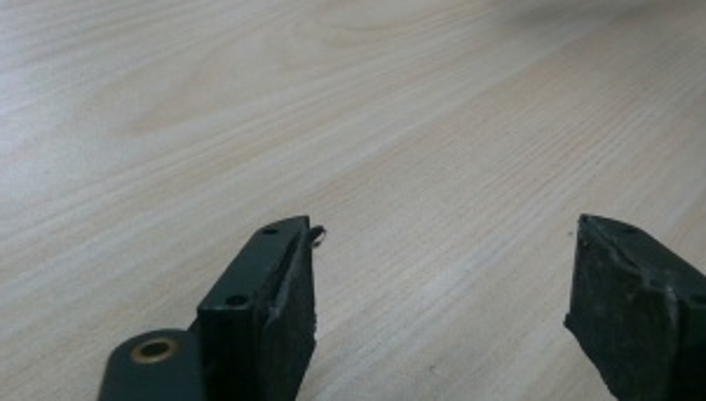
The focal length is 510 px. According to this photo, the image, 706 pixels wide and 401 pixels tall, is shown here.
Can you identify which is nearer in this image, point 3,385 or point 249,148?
point 3,385

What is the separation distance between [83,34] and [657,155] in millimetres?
211

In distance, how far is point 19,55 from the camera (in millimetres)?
184

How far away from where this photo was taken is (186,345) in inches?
2.59

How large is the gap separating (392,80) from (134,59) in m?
0.09

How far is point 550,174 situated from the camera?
163mm

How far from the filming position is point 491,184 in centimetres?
15.9

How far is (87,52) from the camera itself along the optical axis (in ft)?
0.61

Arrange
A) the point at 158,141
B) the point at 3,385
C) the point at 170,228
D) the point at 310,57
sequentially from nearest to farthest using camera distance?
1. the point at 3,385
2. the point at 170,228
3. the point at 158,141
4. the point at 310,57

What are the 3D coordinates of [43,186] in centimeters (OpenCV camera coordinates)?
(-8.4, -0.4, 14.7)

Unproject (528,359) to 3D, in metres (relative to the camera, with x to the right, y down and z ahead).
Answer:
(0.043, 0.039, 0.121)

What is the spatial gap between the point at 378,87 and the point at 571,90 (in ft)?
0.25

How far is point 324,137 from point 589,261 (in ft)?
0.34

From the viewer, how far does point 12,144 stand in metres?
0.16

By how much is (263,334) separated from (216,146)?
0.10m

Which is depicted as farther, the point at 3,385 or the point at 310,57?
the point at 310,57

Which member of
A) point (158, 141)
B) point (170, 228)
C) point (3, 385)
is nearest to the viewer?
point (3, 385)

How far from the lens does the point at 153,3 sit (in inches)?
8.30

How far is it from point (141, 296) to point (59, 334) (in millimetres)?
18

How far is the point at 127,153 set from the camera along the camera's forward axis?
0.515 ft

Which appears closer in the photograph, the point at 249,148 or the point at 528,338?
the point at 528,338

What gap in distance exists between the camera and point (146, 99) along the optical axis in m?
0.17

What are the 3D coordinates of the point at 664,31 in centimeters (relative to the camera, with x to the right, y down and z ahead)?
(14.9, -8.1, 23.0)
